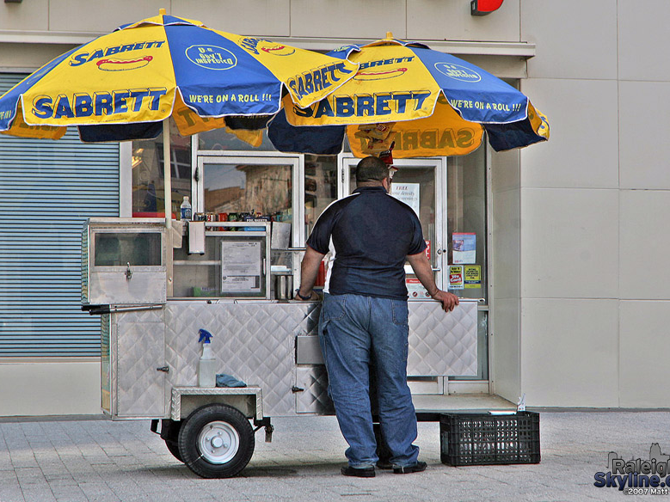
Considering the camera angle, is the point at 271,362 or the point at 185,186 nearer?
the point at 271,362

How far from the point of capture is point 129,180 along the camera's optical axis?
19.3 metres

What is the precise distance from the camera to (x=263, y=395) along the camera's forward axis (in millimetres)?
11991

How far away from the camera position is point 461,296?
69.6 feet

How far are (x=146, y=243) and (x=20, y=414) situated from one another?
7007 mm

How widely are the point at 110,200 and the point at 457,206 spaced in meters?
4.36

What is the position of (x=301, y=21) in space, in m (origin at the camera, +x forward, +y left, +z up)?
(19.39, 0.36, 2.47)

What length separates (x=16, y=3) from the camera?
1855cm

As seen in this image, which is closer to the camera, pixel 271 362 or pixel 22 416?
pixel 271 362

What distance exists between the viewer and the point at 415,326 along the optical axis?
41.3 feet

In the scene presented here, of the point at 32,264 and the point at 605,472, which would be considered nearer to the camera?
the point at 605,472

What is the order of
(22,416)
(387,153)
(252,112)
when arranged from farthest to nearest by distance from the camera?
(22,416) > (387,153) > (252,112)

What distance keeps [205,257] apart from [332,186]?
4.25 m

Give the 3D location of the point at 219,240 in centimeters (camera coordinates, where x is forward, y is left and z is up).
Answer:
(1670, 107, 10)

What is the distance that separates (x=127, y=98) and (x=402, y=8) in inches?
365

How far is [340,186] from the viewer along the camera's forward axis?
20.8m

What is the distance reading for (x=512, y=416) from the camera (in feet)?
40.8

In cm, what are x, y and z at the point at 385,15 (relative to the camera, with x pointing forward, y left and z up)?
(1975, -55, 257)

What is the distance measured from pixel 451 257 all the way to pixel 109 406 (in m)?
10.0

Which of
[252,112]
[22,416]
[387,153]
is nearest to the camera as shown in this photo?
[252,112]

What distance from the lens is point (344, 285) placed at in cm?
1182

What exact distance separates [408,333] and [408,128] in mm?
3751

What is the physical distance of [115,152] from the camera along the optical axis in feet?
63.6
